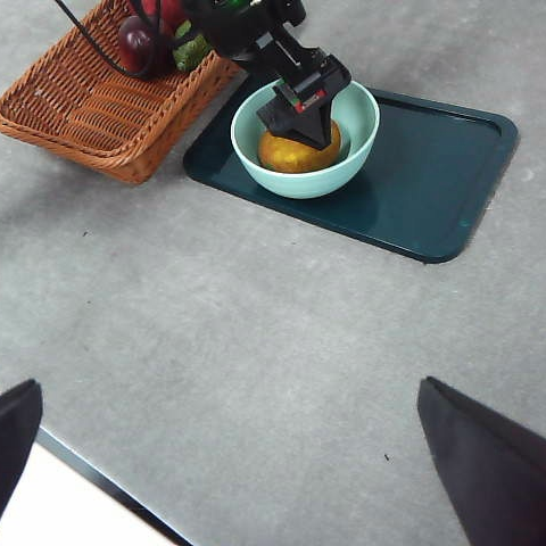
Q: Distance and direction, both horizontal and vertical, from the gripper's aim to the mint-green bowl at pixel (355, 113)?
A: right: 0.106 meters and up: 0.040 meters
